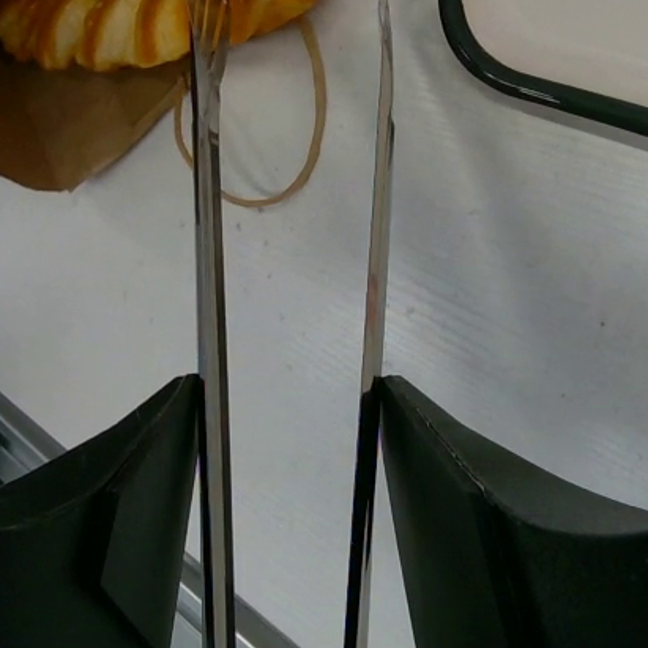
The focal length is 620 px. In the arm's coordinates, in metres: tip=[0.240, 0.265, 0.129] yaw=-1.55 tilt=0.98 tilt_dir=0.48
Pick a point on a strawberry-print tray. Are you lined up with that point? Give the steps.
Strawberry-print tray: at (634, 14)
Going straight down, the gripper lands at: (454, 324)
Offset right in the picture ≈ 0.062 m
Offset up in the picture ≈ 0.108 m
Picture right, in the arm's axes = (cos(yaw), sin(yaw)) = (cos(-1.55), sin(-1.55)) = (0.021, -1.000)
Picture up, in the arm's axes = (-sin(yaw), cos(yaw)) = (1.000, 0.021)
Move = offset right · picture right + offset up · picture up = 0.062 · (0.021, -1.000) + 0.108 · (1.000, 0.021) = (0.109, -0.060) m
Goal = tip + move = (0.240, 0.265) + (0.109, -0.060) = (0.349, 0.205) m
Distance to move = √(0.109² + (-0.060)²) = 0.124 m
Lined up (within 0.02 m)? 0.124 ≥ 0.02, so no
